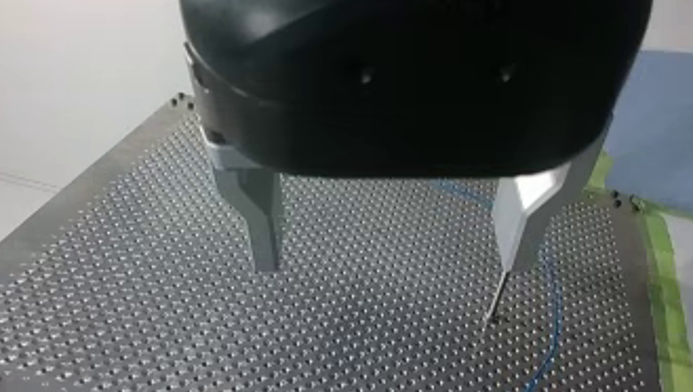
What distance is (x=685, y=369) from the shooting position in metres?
0.750

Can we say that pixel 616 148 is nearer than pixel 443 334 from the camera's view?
No

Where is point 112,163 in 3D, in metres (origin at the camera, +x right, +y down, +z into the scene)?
(-0.346, -0.048, 0.952)

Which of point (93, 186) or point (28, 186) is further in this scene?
point (28, 186)

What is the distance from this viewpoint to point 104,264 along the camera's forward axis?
0.762 m

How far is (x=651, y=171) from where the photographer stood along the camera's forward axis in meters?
1.216

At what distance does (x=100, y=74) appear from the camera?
1725 millimetres

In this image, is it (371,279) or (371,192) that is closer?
(371,279)

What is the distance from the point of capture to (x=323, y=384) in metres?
0.654

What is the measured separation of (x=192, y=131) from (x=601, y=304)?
0.677 m

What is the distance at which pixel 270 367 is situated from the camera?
0.662 m

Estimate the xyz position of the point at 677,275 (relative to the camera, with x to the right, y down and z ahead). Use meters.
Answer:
(0.474, 0.114, 0.919)

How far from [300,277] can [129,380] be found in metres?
0.244

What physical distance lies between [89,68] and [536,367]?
4.743 feet

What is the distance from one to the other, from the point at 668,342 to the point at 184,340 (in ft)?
1.914

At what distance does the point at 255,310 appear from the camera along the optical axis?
0.731 m

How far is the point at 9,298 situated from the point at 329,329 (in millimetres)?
353

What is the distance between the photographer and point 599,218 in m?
1.021

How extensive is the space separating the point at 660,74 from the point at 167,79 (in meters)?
1.173

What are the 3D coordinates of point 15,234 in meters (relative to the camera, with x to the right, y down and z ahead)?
(-0.406, 0.048, 0.786)

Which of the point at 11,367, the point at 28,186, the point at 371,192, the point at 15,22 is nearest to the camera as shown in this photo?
the point at 11,367

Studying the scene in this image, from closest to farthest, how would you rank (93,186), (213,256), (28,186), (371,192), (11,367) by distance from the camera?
(11,367), (213,256), (93,186), (371,192), (28,186)

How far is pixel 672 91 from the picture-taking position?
135.1 cm
